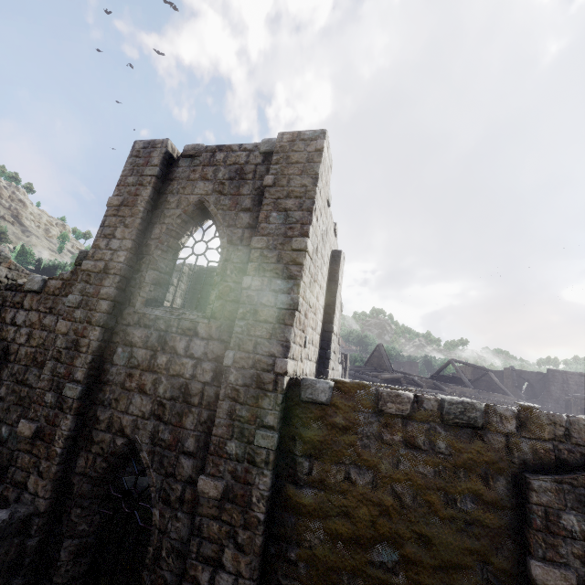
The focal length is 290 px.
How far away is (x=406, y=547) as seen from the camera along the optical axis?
15.6 feet

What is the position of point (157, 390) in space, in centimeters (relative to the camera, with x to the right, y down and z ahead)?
(-302, 220, 655)

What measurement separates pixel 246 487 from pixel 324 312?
22.2 feet

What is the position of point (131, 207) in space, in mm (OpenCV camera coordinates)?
(-4438, -2351, 8047)

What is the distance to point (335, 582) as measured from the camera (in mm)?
4844

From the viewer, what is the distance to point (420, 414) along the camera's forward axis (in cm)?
525

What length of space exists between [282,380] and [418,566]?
3.58m

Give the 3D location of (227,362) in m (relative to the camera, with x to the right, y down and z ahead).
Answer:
(-1.35, 1.44, 6.03)

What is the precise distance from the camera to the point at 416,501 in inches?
193

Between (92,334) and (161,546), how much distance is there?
15.4ft

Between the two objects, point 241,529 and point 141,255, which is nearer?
point 241,529

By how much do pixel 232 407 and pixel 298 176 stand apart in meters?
5.37

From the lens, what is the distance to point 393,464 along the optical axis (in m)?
5.14

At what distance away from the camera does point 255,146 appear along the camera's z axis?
8.09m

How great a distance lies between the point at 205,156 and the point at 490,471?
31.7 feet

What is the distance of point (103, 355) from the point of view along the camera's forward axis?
7.14 meters

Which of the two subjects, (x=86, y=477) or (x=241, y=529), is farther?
(x=86, y=477)

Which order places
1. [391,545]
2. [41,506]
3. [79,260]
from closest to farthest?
1. [391,545]
2. [41,506]
3. [79,260]

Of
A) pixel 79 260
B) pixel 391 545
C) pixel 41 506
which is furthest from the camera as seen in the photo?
pixel 79 260

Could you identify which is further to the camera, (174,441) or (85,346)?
(85,346)

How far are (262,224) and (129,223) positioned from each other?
3.83 m

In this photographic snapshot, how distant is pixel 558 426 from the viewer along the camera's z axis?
4754 mm

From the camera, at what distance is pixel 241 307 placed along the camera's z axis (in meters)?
6.35
